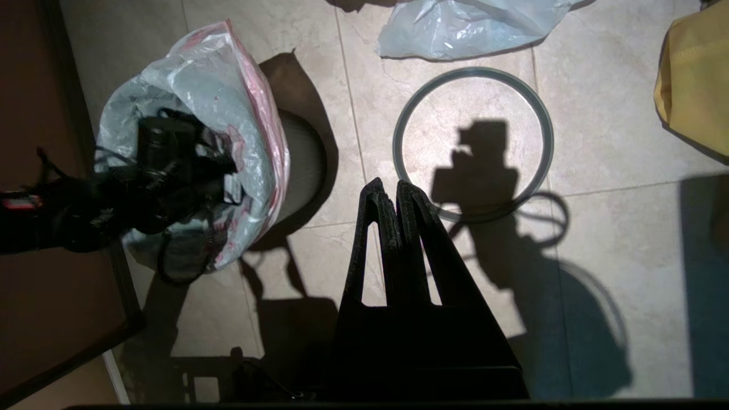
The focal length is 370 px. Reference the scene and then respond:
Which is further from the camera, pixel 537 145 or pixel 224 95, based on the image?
pixel 537 145

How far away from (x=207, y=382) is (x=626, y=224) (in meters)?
0.913

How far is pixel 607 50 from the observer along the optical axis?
534mm

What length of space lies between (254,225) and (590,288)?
1.767 ft

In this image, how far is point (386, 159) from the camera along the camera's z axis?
65.3 cm

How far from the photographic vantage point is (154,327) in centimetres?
87.4

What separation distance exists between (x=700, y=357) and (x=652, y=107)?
0.399 meters

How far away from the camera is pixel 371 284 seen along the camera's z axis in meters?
0.707

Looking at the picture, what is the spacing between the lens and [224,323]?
813 millimetres

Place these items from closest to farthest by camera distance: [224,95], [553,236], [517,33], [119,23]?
[224,95], [517,33], [553,236], [119,23]

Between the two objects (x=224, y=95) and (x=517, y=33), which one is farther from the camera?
(x=517, y=33)

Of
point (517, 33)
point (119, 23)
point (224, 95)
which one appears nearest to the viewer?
point (224, 95)

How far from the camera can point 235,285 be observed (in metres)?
0.784

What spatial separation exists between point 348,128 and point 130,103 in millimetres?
334

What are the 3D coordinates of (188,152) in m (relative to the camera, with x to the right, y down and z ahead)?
(-0.213, -0.065, 0.442)

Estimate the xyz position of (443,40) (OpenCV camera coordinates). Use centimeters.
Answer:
(11.4, -24.1, 53.1)

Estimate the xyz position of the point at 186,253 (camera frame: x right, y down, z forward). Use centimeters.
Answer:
(-24.0, 6.3, 49.2)

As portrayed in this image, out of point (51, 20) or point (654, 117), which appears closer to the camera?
point (654, 117)

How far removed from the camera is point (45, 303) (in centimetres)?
70.9

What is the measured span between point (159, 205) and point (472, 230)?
47.6cm

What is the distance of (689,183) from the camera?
1.761 ft

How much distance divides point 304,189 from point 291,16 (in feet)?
1.062

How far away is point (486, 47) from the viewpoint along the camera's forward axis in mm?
533
